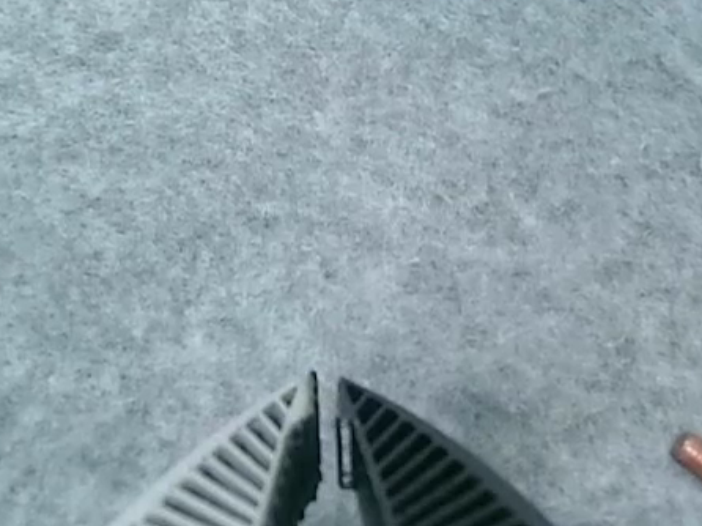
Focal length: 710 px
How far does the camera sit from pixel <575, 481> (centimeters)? ~18.9 centimeters
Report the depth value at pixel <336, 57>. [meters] ~0.236 meters
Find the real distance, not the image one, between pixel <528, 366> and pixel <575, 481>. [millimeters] ~34 millimeters
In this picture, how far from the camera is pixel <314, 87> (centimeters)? ~22.9 centimeters
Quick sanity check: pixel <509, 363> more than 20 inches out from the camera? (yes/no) no
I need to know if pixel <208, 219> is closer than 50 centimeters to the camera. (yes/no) yes
